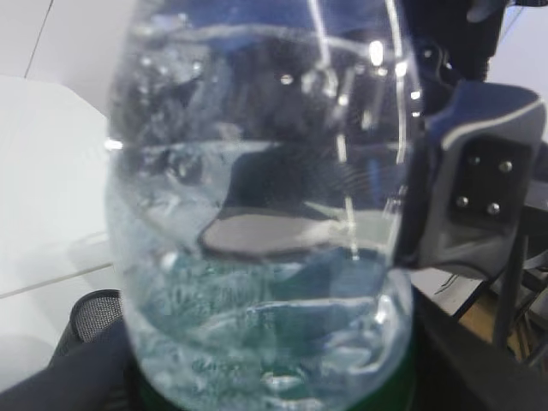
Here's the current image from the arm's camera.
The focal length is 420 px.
[INFO] lens-to-point column 44, row 388 distance (mm): 68
[INFO] point column 75, row 387 depth value (mm): 68
[INFO] lens-to-point column 73, row 340 distance (mm): 336
[INFO] Distance (point column 44, row 388, point column 73, row 340) (mm): 308
[INFO] point column 27, row 247 → point column 75, row 387 length (mm): 546
[INFO] point column 112, row 21 distance from lens (mm): 1036
[INFO] point column 475, row 312 z distance from camera (mm): 2993
[INFO] dist point column 84, row 156 to point column 475, row 312 (mm): 2964
